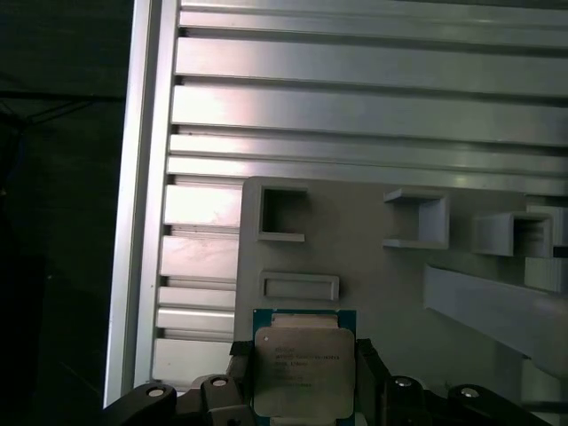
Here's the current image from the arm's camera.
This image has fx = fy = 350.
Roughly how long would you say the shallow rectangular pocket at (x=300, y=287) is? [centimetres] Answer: 5.6 cm
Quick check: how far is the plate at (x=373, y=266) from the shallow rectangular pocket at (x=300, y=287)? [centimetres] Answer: 5.8 cm
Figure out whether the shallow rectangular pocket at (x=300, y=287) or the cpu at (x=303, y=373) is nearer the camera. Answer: The cpu
